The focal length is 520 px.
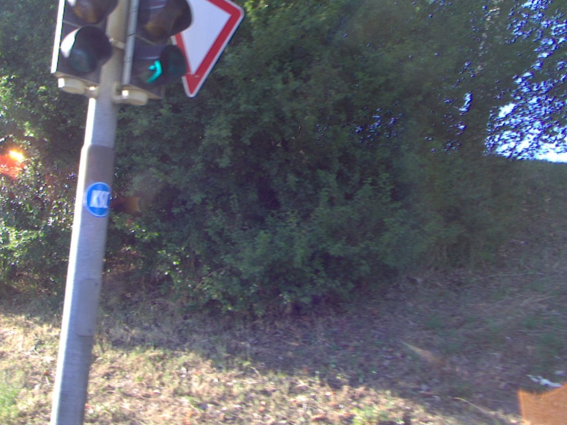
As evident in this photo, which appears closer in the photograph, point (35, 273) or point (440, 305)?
point (440, 305)

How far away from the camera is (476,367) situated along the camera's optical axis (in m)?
4.50

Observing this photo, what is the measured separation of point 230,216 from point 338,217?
156 cm

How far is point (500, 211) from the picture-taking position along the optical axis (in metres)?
7.05

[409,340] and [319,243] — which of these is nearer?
[409,340]

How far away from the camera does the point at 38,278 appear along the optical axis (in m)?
6.55

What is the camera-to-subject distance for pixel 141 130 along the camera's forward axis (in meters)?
5.29

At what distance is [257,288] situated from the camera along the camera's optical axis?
17.5 ft

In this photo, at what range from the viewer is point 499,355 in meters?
4.62

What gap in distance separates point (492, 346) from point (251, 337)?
217 cm

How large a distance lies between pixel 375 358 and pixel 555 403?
1.34 metres

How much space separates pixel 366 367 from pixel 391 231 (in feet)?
5.01

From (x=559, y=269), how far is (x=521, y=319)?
5.91 feet

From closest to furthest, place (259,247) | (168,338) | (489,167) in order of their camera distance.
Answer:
(259,247) → (168,338) → (489,167)

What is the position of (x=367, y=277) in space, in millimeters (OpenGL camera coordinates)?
(834, -640, -5408)

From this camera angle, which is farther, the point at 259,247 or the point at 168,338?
the point at 168,338

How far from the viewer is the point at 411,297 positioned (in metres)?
6.00

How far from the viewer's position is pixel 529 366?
14.6 feet

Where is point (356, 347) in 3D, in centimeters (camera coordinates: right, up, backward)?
(67, -122, -488)

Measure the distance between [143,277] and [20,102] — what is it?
2.44 metres

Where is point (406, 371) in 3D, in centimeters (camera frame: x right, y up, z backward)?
(103, -130, -449)

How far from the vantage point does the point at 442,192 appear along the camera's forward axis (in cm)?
613

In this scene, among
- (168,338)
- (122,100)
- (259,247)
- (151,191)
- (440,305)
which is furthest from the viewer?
(151,191)
